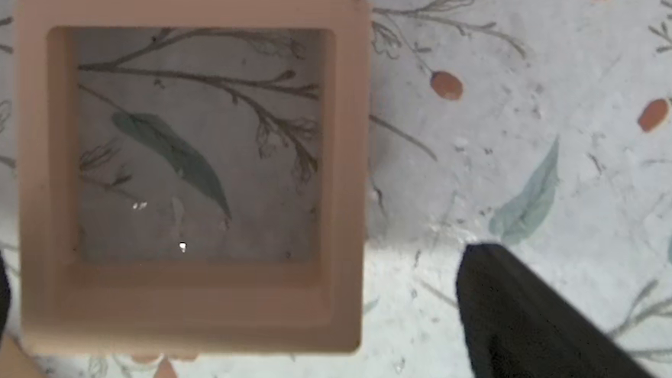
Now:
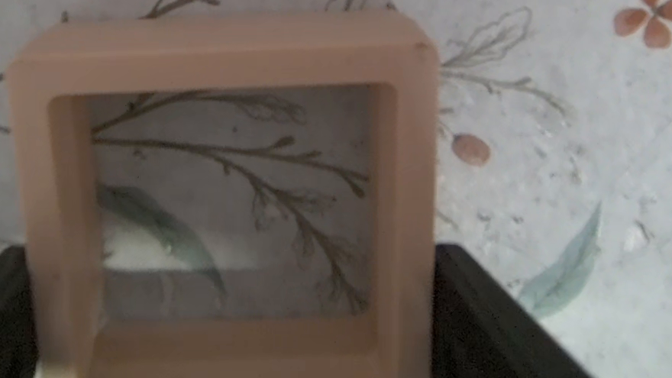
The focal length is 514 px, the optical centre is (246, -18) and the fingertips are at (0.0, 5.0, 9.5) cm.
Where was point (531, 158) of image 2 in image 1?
[498, 94]
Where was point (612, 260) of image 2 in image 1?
[570, 190]
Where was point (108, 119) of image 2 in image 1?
[133, 51]
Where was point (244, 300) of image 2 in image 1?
[246, 223]
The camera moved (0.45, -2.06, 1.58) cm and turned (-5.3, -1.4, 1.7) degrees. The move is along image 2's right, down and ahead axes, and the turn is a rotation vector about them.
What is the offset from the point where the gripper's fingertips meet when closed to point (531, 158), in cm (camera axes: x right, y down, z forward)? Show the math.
Same point in image 1: (498, 94)
Lens distortion: small
Without the rotation = (498, 94) rotated by (5.3, 1.4, -1.7) degrees = (512, 38)
Shift in y = 38 − 158 = -120 px
Pixels from centre = 38 − (-18) = 56 px
Depth = (focal length × move down − pixels from centre × move ahead) ÷ shift = (514 × (-2.06) − 56 × 1.58) ÷ (-120) = (-1058.84 − 88.48) ÷ (-120) = -1147.32 ÷ (-120) = 9.6 cm
Right of the camera ≈ 5.4 cm
Down from the camera ≈ 3.1 cm
Offset = (right, down, depth) − fingertips = (5.4, 3.1, 9.6) − (0.0, 5.0, 9.5) = (5.4, -1.9, 0.1) cm
Between the fingers? no
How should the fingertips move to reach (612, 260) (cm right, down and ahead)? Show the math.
Same point in image 1: (570, 190)
Lens distortion: small
Without the rotation = (570, 190) rotated by (5.3, 1.4, -1.7) degrees = (582, 130)
Shift in y = 130 − 260 = -130 px
Pixels from centre = 130 − (-18) = 148 px
Depth = (focal length × move down − pixels from centre × move ahead) ÷ shift = (514 × (-2.06) − 148 × 1.58) ÷ (-130) = (-1058.84 − 233.84) ÷ (-130) = -1292.68 ÷ (-130) = 9.9 cm
Right of the camera ≈ 7.1 cm
Down from the camera ≈ 5.1 cm
Offset = (right, down, depth) − fingertips = (7.1, 5.1, 9.9) − (0.0, 5.0, 9.5) = (7.1, 0.1, 0.4) cm
Between the fingers? no
